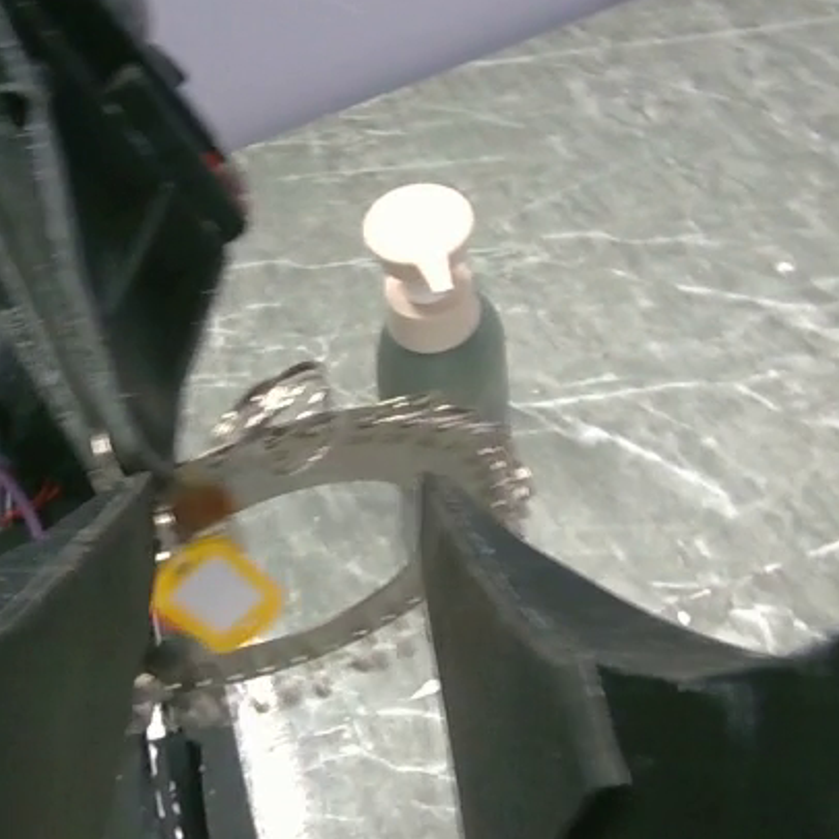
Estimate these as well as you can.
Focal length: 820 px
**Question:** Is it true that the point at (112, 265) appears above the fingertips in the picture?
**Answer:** yes

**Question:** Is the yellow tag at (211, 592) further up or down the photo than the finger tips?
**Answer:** down

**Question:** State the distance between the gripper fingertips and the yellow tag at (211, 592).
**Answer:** 0.047 m

